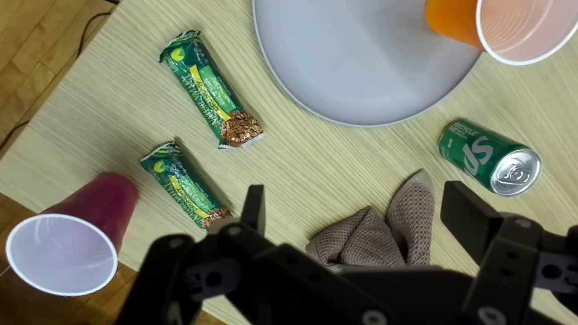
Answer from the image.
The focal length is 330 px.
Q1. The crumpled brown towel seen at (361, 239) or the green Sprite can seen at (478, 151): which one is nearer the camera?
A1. the green Sprite can

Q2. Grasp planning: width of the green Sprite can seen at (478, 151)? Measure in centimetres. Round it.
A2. about 6 centimetres

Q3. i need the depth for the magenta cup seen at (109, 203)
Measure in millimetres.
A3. about 339 millimetres

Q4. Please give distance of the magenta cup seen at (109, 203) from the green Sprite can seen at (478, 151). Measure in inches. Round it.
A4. about 15 inches

